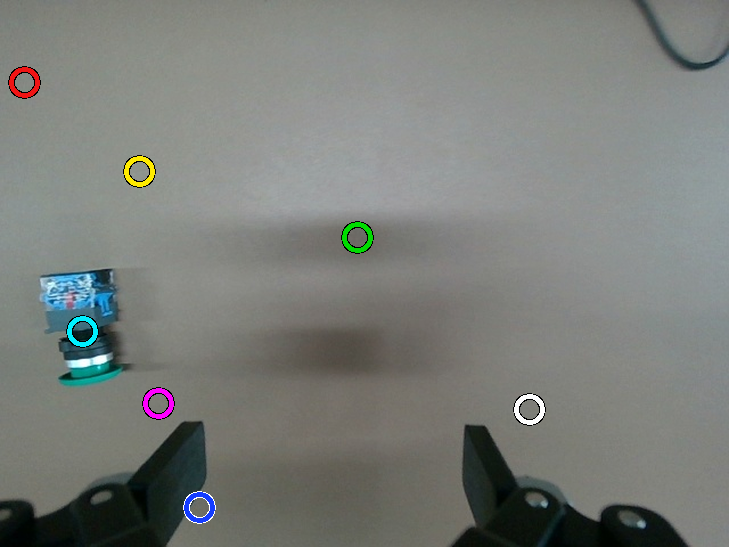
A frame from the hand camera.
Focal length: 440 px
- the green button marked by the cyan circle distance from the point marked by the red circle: 17 centimetres.
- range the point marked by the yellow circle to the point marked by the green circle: 16 centimetres.
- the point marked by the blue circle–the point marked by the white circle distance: 27 centimetres.
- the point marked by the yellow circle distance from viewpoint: 31 centimetres.
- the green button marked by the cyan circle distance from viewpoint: 30 centimetres.
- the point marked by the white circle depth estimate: 35 centimetres.
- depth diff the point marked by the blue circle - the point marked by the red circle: 5 centimetres.
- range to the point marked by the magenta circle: 34 centimetres.
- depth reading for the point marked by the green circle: 32 centimetres.
